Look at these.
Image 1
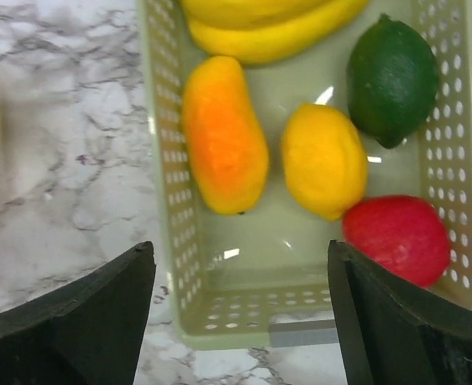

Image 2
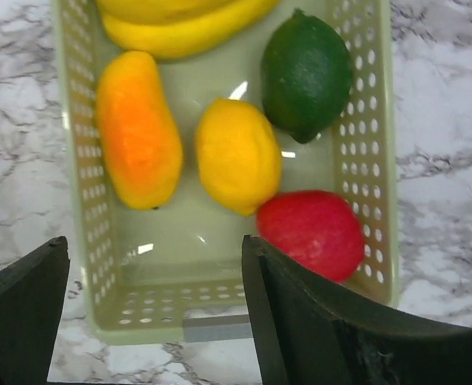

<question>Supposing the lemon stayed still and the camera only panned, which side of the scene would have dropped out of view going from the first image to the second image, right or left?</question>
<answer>Left</answer>
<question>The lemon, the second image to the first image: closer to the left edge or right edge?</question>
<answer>Right edge</answer>
